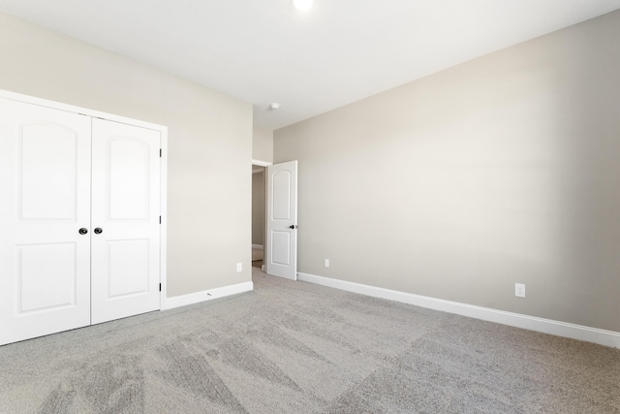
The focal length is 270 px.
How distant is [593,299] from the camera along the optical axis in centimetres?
235

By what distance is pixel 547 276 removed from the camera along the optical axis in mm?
2553

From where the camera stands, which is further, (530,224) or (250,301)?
(250,301)

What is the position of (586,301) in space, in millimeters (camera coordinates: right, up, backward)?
(2409, -818, -2377)

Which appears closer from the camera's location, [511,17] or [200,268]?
[511,17]

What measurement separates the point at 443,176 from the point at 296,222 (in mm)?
2471

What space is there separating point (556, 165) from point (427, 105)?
1.45 meters

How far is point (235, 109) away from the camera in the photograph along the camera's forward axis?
392 centimetres

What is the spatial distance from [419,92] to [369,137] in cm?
84

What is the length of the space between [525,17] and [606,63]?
31.0 inches

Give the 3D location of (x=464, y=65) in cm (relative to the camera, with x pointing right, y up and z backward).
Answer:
(172, 158, -305)

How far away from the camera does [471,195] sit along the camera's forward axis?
2.99 metres

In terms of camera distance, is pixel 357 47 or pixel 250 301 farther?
pixel 250 301

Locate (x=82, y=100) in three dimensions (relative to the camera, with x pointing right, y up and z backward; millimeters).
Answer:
(-2214, 1039, -2660)

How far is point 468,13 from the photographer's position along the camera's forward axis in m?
2.30

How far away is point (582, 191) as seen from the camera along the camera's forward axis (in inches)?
94.8

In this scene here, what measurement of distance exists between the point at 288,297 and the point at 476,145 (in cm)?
291

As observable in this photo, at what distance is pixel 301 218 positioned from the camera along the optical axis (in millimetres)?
4793

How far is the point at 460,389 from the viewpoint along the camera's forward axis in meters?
1.71

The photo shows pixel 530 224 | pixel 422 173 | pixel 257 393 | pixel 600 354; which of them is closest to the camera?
pixel 257 393

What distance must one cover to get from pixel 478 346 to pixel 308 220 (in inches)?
116

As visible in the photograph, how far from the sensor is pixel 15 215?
231 centimetres

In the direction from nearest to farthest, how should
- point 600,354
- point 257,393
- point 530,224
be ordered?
point 257,393
point 600,354
point 530,224
